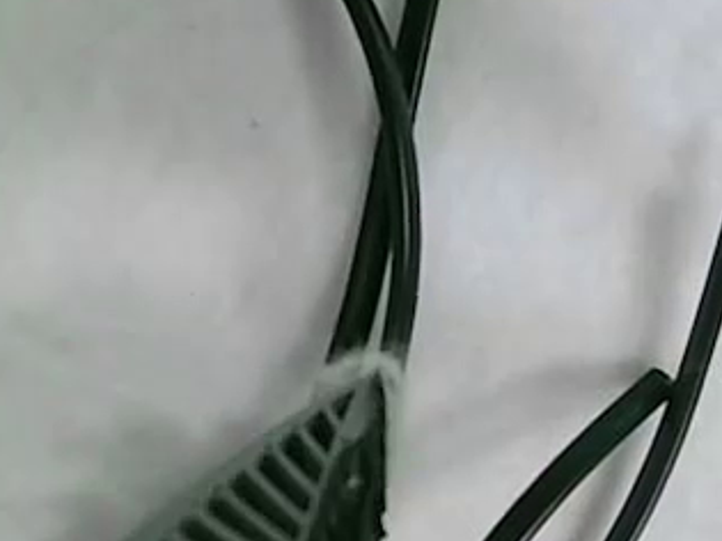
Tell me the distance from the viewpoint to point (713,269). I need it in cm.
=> 16.0
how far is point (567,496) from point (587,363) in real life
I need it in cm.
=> 2.1
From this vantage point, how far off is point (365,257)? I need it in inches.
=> 6.1
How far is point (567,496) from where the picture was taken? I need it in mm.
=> 158
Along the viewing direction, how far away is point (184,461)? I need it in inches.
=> 6.3
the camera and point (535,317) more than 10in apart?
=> No
